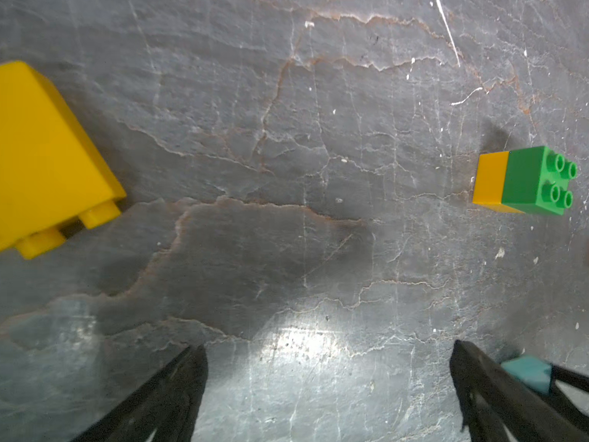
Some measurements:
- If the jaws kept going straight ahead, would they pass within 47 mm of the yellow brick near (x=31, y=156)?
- no
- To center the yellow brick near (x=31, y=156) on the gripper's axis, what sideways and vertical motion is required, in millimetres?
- It's 80 mm left and 71 mm up.
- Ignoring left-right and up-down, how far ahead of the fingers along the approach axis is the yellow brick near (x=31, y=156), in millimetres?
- About 6 mm along the axis.
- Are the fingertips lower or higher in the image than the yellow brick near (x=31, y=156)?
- In the image, the fingertips appear lower than the yellow brick near (x=31, y=156).
